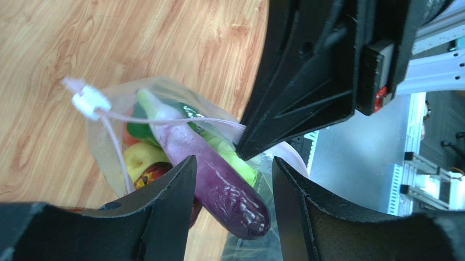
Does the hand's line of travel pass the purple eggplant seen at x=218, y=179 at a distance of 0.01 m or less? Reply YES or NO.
NO
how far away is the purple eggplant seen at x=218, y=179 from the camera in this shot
The purple eggplant seen at x=218, y=179 sits about 0.170 m away.
